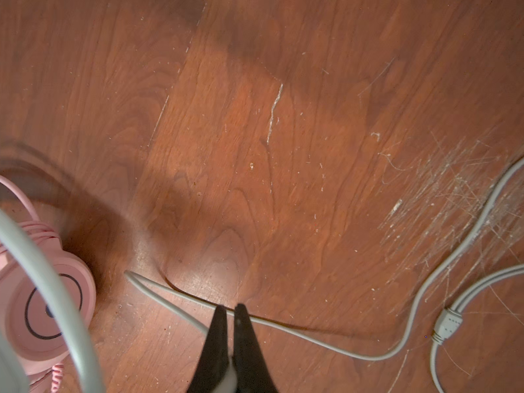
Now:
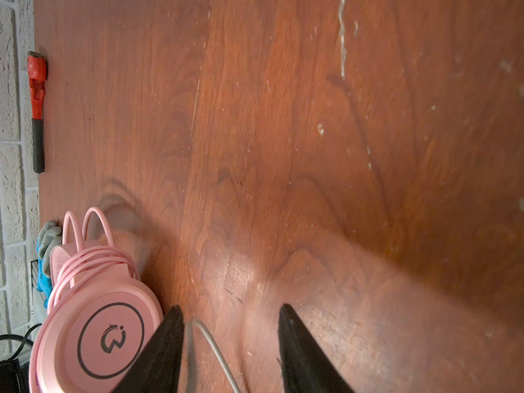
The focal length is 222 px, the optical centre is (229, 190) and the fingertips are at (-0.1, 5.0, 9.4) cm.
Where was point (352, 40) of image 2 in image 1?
[275, 126]
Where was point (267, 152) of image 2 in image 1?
[217, 168]
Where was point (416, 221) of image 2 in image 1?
[283, 219]
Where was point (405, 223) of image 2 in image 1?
[279, 219]
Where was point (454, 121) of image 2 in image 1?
[304, 180]
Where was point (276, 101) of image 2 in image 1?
[229, 140]
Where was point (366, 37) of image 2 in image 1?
[281, 128]
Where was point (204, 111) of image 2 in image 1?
[169, 122]
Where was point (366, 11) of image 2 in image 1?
[283, 115]
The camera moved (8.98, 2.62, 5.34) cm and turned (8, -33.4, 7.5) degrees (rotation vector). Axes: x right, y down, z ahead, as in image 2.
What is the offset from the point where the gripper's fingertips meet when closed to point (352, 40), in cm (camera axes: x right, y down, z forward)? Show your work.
Same point in image 1: (275, 126)
Lens distortion: small
Without the rotation = (275, 126) rotated by (-8, 33.4, -7.5) degrees = (434, 125)
Shift in y = 125 - 40 = 85 px
Pixels from centre = 125 - 190 = -65 px
Depth = (focal length * move down - pixels from centre * move ahead) / shift = (222 * 2.62 - (-65) * 5.34) / 85 = (581.64 - (-347.1)) / 85 = 928.74 / 85 = 10.9 cm
Right of the camera: about 6.1 cm
Down from the camera: about -6.9 cm
Offset = (right, down, depth) - fingertips = (6.1, -6.9, 10.9) - (-0.1, 5.0, 9.4) = (6.2, -11.9, 1.5) cm
Between the fingers? no
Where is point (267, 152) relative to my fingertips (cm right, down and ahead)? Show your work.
Same point in image 1: (217, 168)
Lens distortion: small
Without the rotation = (217, 168) rotated by (-8, 33.4, -7.5) degrees = (357, 191)
Shift in x = 357 - 267 = 90 px
Pixels from centre = 357 - 229 = 128 px
Depth = (focal length * move right - pixels from centre * move ahead) / shift = (222 * 8.98 - 128 * 5.34) / 90 = (1993.56 - 683.52) / 90 = 1310.04 / 90 = 14.6 cm
Right of the camera = (x - centre x) * depth / focal length = (267 - 229) * 14.6 / 222 = 2.5 cm
Down from the camera = (y - centre y) * depth / focal length = (152 - 190) * 14.6 / 222 = -2.5 cm
Offset = (right, down, depth) - fingertips = (2.5, -2.5, 14.6) - (-0.1, 5.0, 9.4) = (2.6, -7.5, 5.2) cm
Between the fingers? no
